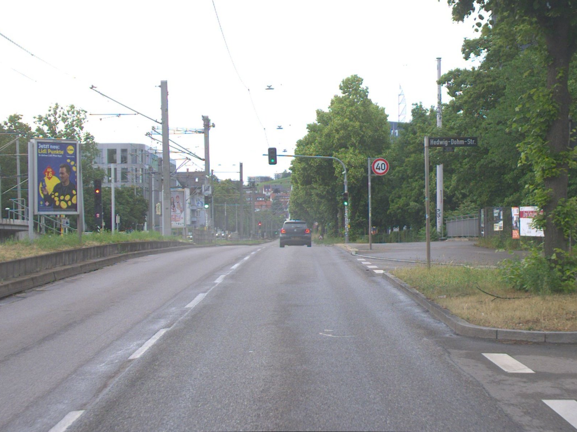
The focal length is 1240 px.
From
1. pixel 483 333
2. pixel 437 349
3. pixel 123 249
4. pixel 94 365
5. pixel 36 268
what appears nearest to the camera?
pixel 94 365

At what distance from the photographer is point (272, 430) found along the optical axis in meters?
8.03

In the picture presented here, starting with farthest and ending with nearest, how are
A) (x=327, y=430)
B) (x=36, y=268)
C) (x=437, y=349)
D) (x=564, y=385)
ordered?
(x=36, y=268)
(x=437, y=349)
(x=564, y=385)
(x=327, y=430)

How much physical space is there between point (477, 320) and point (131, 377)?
17.0 ft

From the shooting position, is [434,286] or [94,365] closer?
[94,365]

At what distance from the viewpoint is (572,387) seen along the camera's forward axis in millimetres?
9937

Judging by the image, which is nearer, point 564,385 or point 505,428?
point 505,428

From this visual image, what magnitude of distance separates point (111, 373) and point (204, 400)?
150 cm

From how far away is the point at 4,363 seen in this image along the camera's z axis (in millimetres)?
11635

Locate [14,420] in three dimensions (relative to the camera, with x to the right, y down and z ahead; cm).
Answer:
(-191, 142, 865)

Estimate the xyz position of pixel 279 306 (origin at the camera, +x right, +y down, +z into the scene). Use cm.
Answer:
(-13, 128, 1746)

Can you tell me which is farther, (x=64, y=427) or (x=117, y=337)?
(x=117, y=337)

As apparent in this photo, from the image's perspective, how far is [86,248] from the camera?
1145 inches

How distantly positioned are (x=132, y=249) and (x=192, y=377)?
25959 millimetres

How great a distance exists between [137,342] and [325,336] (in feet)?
6.73

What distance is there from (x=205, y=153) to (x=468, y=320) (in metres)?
64.3

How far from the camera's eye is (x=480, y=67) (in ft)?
164

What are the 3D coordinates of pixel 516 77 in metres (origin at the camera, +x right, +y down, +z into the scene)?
(7.53, -4.56, 40.79)

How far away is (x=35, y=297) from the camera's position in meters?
19.9

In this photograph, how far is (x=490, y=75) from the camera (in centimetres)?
4628

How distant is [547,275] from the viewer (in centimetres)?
1597

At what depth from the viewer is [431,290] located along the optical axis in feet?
63.7

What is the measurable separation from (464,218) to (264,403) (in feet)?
202
